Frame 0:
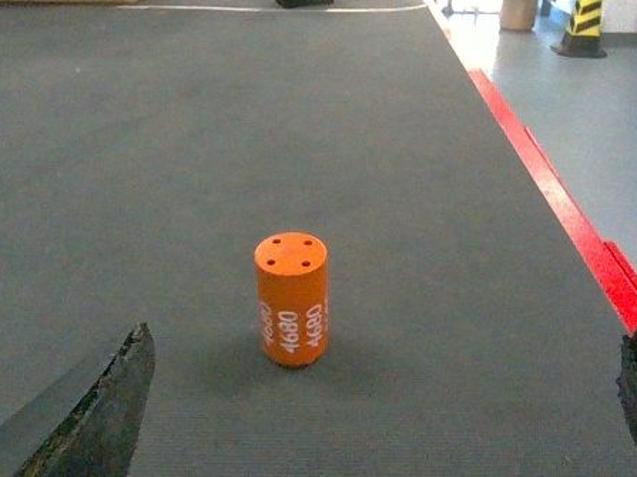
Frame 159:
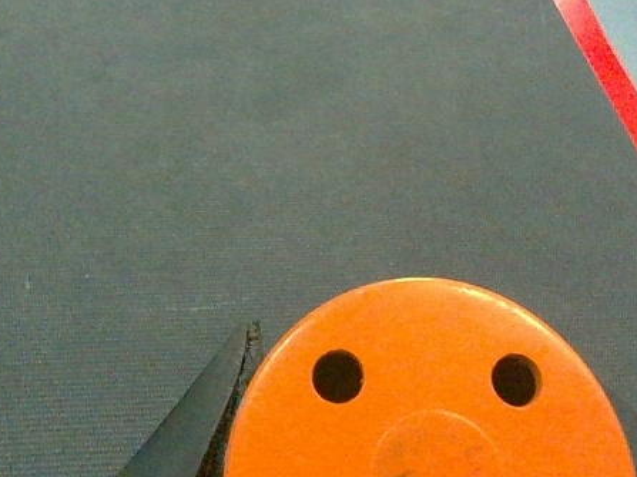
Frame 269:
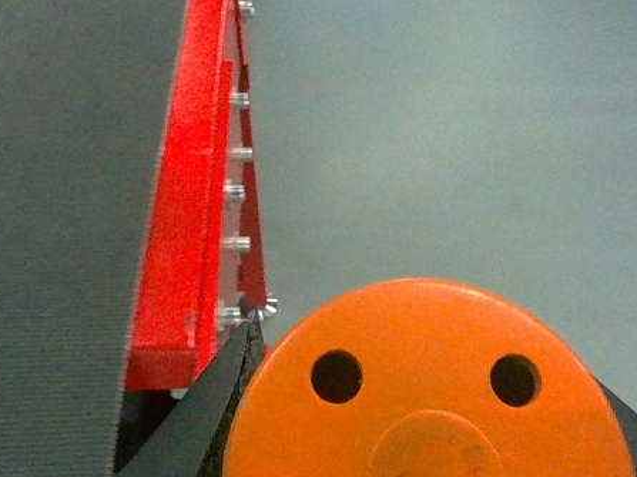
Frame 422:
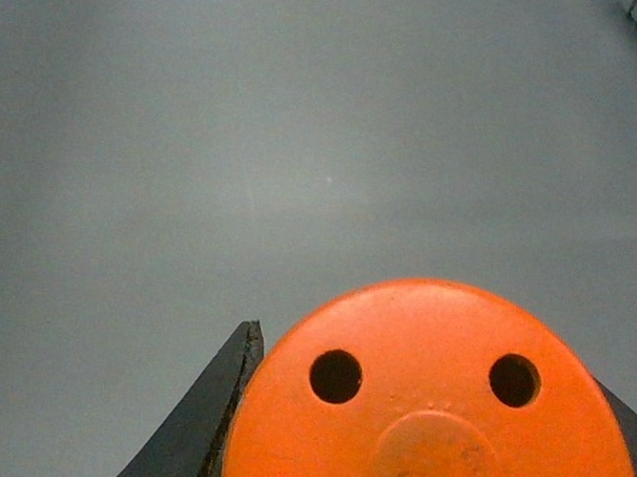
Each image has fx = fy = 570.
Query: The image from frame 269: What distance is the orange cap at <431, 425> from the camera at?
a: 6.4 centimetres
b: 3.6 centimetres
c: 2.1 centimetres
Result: a
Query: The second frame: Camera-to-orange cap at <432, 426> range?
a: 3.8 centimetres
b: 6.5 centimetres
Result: b
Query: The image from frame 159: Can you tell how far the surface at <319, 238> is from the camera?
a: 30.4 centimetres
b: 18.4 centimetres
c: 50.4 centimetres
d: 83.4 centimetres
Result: a
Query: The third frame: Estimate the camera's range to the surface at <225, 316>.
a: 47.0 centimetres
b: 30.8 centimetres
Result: b
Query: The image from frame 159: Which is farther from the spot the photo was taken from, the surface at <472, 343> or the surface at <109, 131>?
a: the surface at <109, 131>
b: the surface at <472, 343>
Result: a
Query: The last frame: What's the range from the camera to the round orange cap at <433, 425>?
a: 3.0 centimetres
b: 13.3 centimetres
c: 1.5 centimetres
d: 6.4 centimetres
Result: d
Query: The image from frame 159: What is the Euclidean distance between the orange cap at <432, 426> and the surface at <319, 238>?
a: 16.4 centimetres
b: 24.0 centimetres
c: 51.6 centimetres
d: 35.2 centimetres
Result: b
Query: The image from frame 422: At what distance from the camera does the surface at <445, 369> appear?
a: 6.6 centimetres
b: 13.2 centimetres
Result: a
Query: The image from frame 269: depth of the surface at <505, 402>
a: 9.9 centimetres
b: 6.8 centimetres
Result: b
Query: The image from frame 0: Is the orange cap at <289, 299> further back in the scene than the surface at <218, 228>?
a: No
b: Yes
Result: a
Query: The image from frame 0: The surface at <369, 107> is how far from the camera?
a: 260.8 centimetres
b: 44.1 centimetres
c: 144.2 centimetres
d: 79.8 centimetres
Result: d
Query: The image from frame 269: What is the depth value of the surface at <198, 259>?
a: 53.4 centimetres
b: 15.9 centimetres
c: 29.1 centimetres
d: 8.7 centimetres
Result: c
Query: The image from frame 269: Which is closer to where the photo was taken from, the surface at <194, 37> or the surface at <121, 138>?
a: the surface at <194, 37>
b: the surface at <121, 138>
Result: b
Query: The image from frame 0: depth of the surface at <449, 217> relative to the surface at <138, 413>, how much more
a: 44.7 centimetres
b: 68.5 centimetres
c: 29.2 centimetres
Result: a
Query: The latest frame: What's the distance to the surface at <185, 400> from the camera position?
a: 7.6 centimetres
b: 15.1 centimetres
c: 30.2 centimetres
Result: a
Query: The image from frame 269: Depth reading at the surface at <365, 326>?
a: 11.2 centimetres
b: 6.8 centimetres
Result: b
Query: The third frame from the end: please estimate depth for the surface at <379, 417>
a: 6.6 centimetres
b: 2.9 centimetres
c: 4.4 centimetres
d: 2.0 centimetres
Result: a
